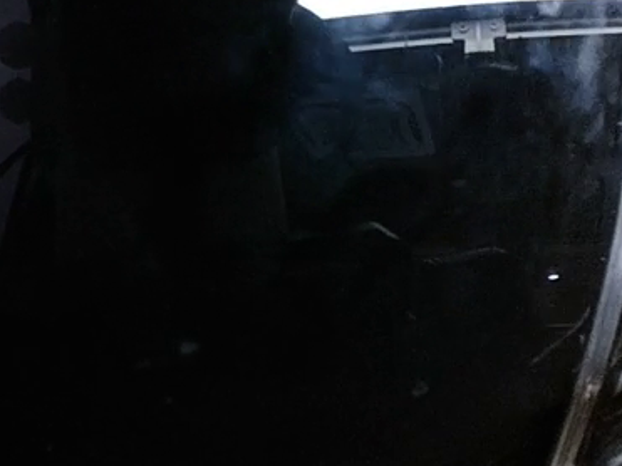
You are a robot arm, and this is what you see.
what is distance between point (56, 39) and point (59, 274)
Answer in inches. About 0.8 in apart.
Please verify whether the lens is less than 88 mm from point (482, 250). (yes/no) Yes.
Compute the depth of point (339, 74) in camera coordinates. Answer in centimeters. That's 4.2 cm.
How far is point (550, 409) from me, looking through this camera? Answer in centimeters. 5.8 cm.
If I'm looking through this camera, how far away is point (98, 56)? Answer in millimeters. Depth: 40 mm.
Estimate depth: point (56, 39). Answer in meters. That's 0.039 m.
